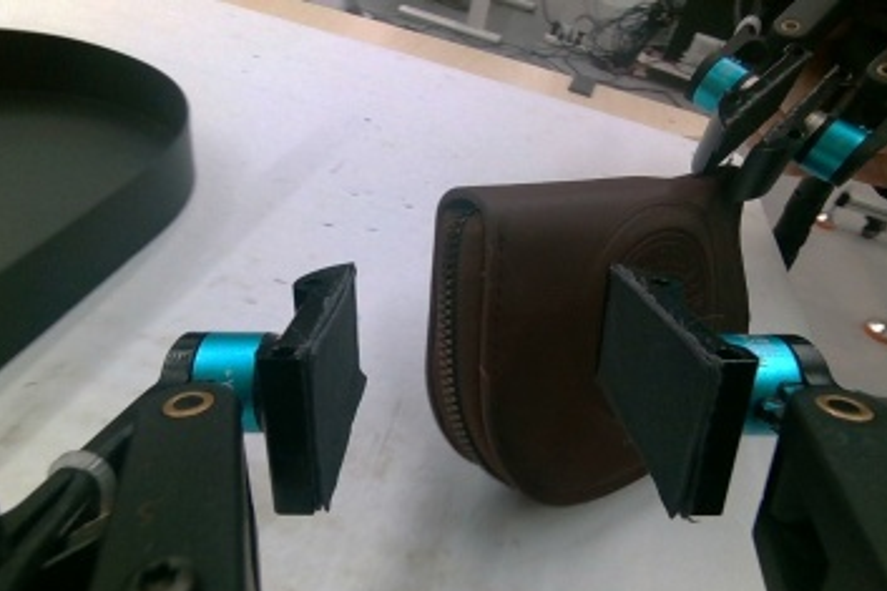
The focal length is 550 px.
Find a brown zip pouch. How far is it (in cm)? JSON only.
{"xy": [533, 240], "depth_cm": 12.7}
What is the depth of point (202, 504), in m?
0.053
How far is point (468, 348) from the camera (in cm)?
12.8
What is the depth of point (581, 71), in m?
2.337
